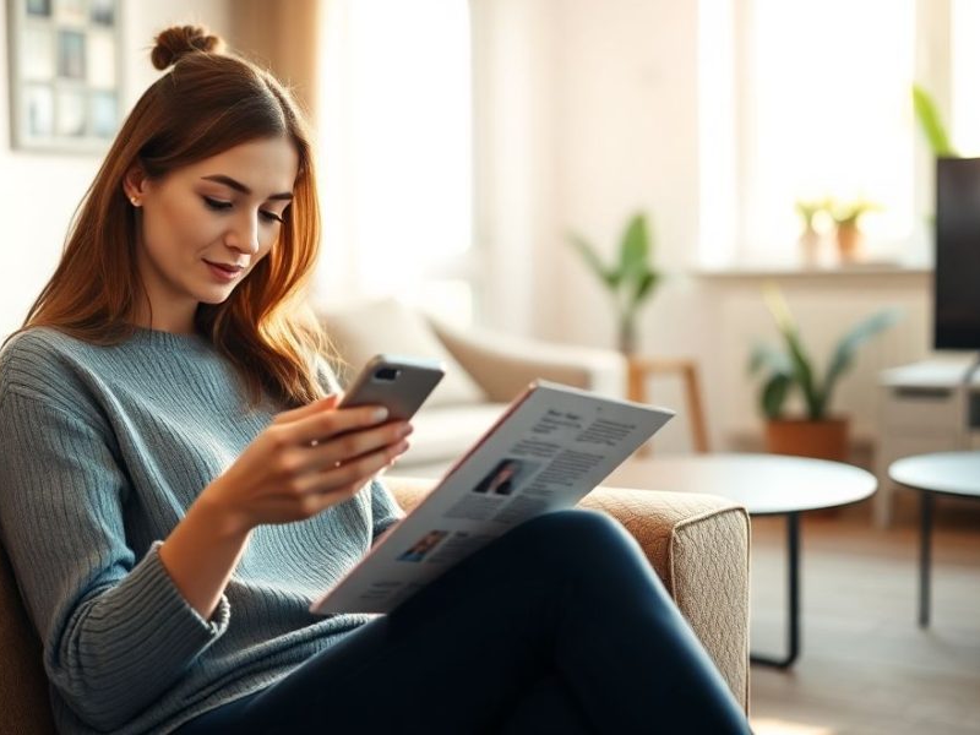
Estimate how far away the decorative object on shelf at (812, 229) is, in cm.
487.9
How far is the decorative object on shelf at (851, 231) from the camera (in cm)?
475.8
